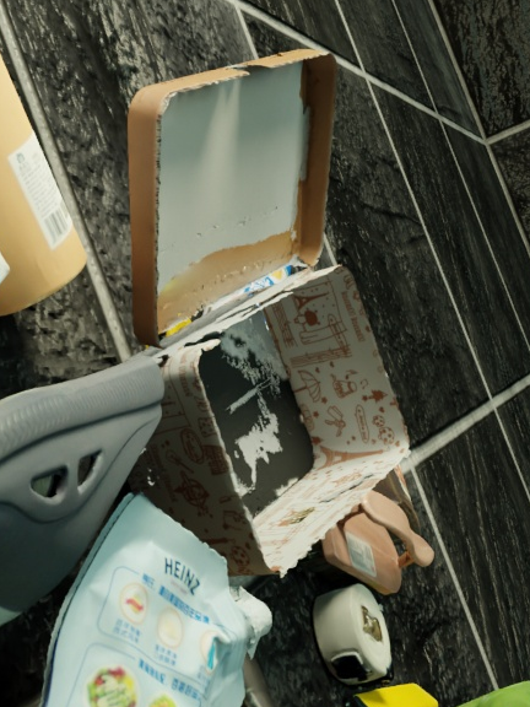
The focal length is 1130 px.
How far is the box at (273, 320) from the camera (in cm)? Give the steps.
Opposite edges: (197, 74), (290, 569)
Actual size parallel to the image plane: about 28.2 cm
Size in pixels = sqrt((290 - 197)^2 + (569 - 74)^2) = 504 px
Distance from the camera = focal length * actual size / size in pixels = 1130 * 28.2 / 504 = 63.2 cm
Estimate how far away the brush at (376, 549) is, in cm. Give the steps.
Opposite edges: (336, 523), (400, 590)
Actual size parallel to the image plane: about 6.6 cm
Size in pixels = sqrt((400 - 336)^2 + (590 - 523)^2) = 93 px
Distance from the camera = focal length * actual size / size in pixels = 1130 * 6.6 / 93 = 80.2 cm
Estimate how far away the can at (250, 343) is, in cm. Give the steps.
Opposite edges: (283, 265), (262, 388)
Actual size parallel to the image plane: about 8.8 cm
Size in pixels = sqrt((283 - 262)^2 + (388 - 265)^2) = 125 px
Distance from the camera = focal length * actual size / size in pixels = 1130 * 8.8 / 125 = 79.6 cm
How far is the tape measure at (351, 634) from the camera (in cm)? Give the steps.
Opposite edges: (339, 588), (365, 683)
Actual size parallel to the image plane: about 6.9 cm
Size in pixels = sqrt((365 - 339)^2 + (683 - 588)^2) = 98 px
Distance from the camera = focal length * actual size / size in pixels = 1130 * 6.9 / 98 = 79.6 cm
